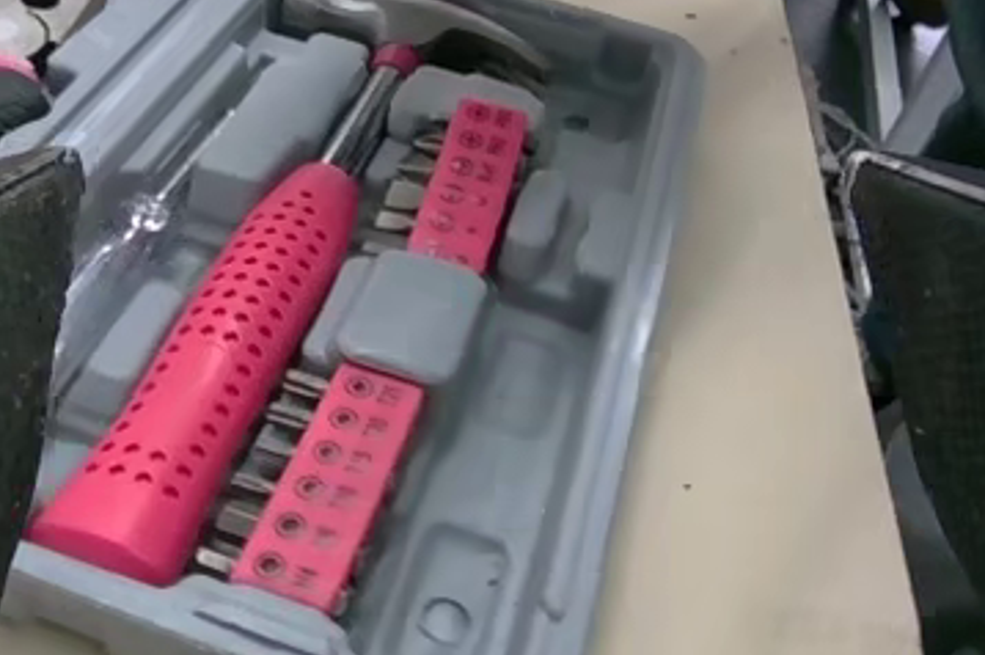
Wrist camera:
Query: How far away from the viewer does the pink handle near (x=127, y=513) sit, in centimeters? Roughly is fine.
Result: 16 centimeters
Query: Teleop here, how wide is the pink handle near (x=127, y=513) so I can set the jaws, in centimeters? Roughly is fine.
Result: 2 centimeters
